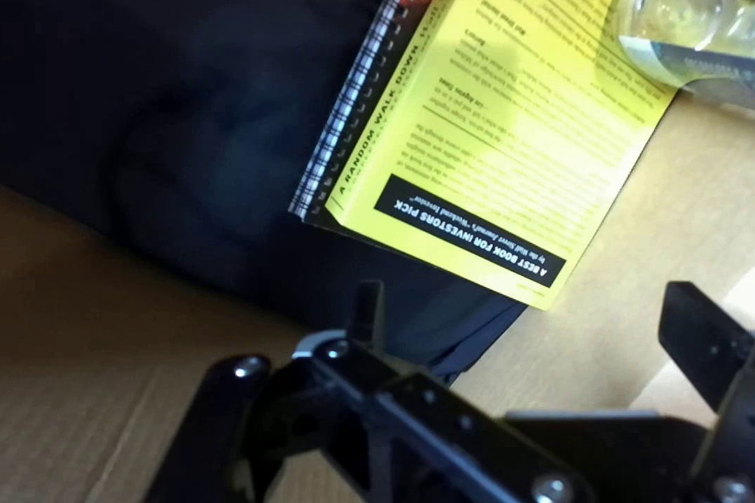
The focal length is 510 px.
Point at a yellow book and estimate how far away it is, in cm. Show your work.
Location: (489, 161)
Edges: (355, 63), (623, 183)
Size in the image = sqrt((623 - 355)^2 + (183 - 63)^2) = 294 px
Physical size: about 16.7 cm
Distance = focal length * physical size / size in the image = 510 * 16.7 / 294 = 29.0 cm
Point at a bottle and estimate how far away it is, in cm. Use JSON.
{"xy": [706, 77], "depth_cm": 23.1}
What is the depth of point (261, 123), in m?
0.273
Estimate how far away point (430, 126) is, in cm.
25.8
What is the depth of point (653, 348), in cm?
25.3
